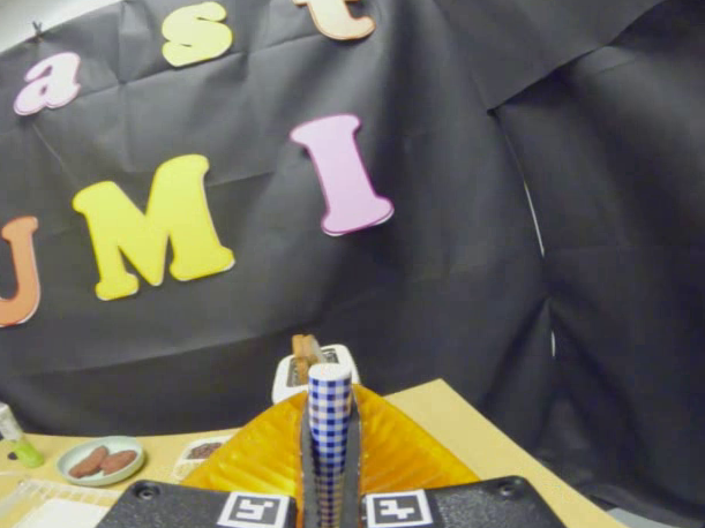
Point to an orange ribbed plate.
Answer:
(263,457)

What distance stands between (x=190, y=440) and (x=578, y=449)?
1.003 m

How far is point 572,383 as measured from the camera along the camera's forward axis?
808mm

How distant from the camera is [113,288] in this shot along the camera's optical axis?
720 millimetres

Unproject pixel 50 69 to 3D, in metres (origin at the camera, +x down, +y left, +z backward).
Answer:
(-0.629, 0.862, -0.638)

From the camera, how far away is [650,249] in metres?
0.505

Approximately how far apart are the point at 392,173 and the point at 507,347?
0.597m

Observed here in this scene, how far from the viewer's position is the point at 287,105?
32.23 inches

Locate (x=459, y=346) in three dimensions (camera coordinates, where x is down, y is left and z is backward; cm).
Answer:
(24.1, -27.3, -89.7)

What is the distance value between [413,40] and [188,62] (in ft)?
2.026

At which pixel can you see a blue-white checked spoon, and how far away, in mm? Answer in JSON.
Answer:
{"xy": [330, 420], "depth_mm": 110}

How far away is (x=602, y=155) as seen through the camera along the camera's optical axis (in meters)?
0.553

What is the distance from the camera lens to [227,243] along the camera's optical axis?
79.2 cm

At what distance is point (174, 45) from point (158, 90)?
0.568 ft

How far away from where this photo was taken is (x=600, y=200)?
0.602 meters

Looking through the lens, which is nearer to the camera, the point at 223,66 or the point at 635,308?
the point at 635,308

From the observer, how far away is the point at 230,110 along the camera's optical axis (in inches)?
31.11

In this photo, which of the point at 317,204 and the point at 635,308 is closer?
the point at 635,308

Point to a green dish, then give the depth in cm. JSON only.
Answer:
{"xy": [99, 460], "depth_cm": 50.3}
